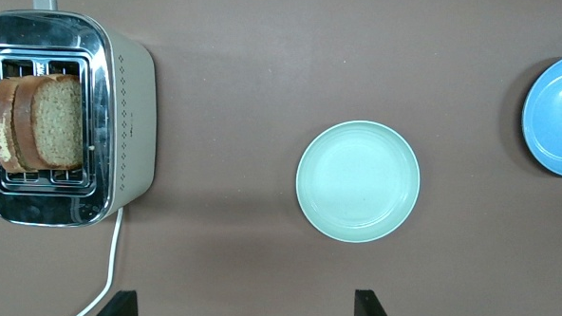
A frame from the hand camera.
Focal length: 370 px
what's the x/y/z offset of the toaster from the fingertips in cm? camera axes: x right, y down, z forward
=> [-24.7, -19.2, 23.9]
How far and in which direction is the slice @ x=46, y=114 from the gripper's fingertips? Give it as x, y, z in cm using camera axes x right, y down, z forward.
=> [-22.7, -10.9, 22.3]
